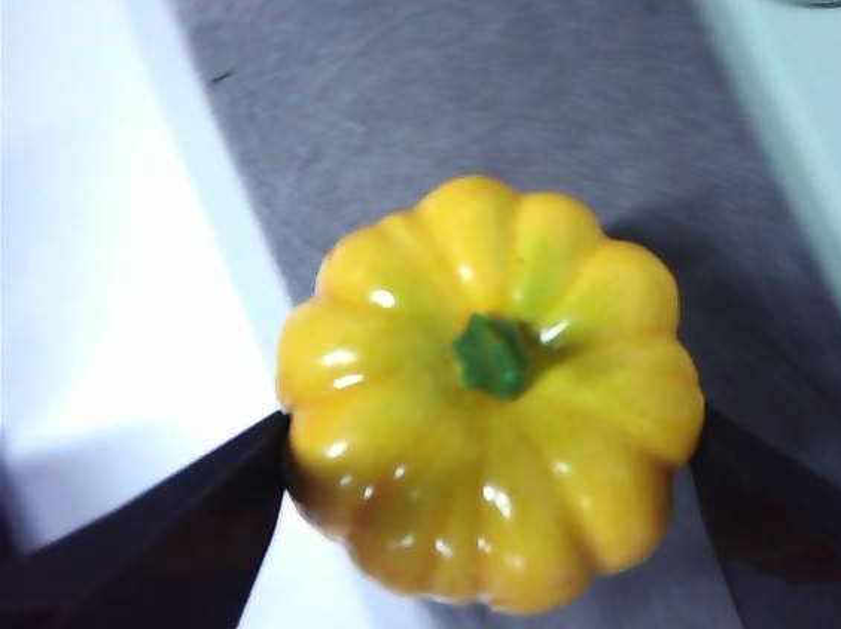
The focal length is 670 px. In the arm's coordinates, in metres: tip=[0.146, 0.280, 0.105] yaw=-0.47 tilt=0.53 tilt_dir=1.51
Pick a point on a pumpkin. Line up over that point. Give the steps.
Pumpkin: pixel (491, 388)
Spot straight below the gripper: (493, 430)
Error right in the image ~ 0.005 m
Error up in the image ~ 0.010 m
Image right, in the arm's axes = (cos(yaw), sin(yaw)) = (cos(-0.47), sin(-0.47)) = (0.892, -0.453)
Image up, in the arm's axes = (-sin(yaw), cos(yaw)) = (0.453, 0.892)
Move = error right * image right + error up * image up = 0.005 * (0.892, -0.453) + 0.010 * (0.453, 0.892) = (0.009, 0.007) m
Goal = tip + move = (0.146, 0.280) + (0.009, 0.007) = (0.155, 0.287) m
Distance to move = sqrt(0.009**2 + 0.007**2) = 0.011 m
Lined up before the move (within 0.02 m)? 0.011 < 0.02, so yes
